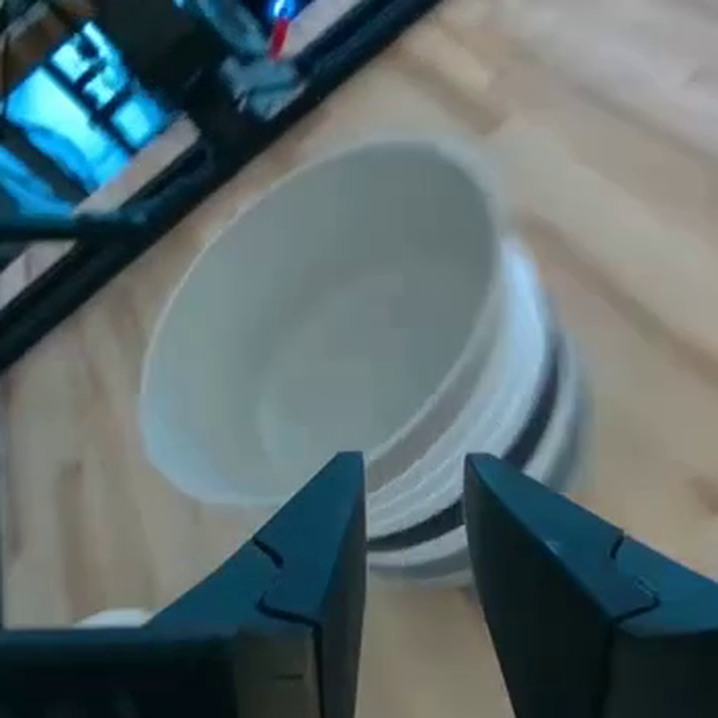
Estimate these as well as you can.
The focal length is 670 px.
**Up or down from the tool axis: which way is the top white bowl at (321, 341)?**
Down

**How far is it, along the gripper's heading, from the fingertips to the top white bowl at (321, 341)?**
About 21.5 centimetres

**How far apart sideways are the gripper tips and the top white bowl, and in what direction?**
3.3 centimetres to the left

